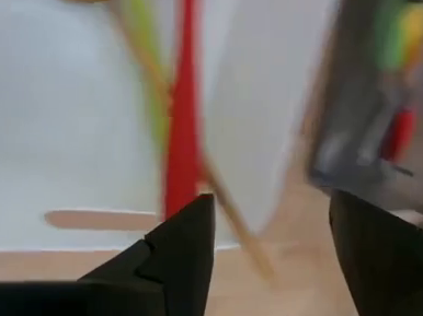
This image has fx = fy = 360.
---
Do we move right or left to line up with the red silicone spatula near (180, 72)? left
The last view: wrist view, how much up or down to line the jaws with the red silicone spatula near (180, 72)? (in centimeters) 3.0 up
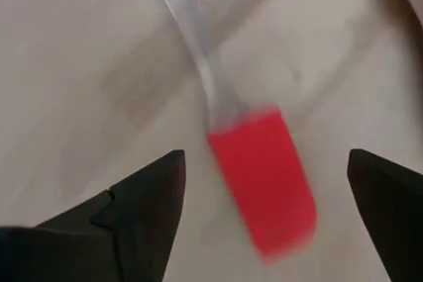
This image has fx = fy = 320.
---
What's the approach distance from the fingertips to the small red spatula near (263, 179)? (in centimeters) 2.2
